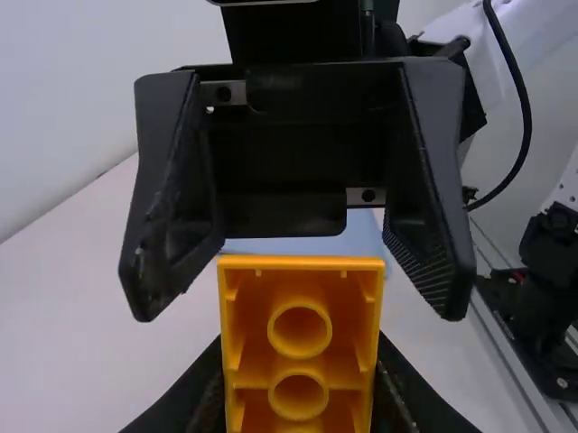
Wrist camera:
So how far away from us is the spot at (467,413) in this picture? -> 37.7 cm
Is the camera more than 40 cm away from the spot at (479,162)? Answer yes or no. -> yes
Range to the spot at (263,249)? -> 56.5 cm
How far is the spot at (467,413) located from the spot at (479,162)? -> 67.0 cm
